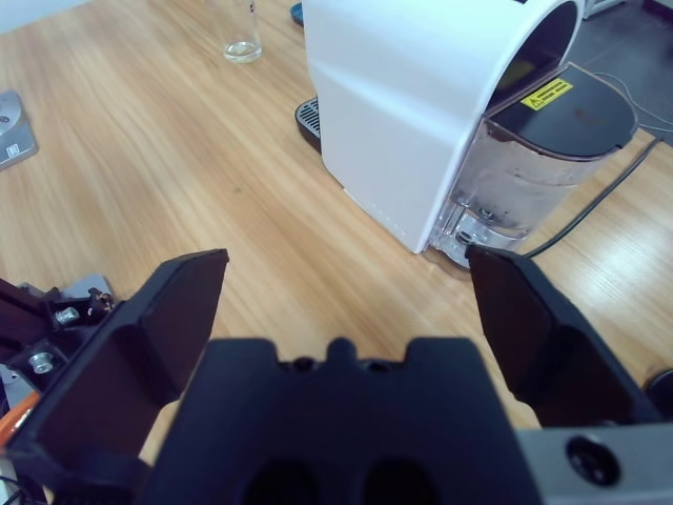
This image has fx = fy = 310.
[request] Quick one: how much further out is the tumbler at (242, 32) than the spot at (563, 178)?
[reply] Approx. 0.298 meters
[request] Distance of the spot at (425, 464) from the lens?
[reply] Approx. 0.042 meters
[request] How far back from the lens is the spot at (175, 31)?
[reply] Approx. 0.575 meters
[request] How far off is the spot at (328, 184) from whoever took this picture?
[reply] Approx. 0.389 meters
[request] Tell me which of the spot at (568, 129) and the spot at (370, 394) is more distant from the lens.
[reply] The spot at (568, 129)
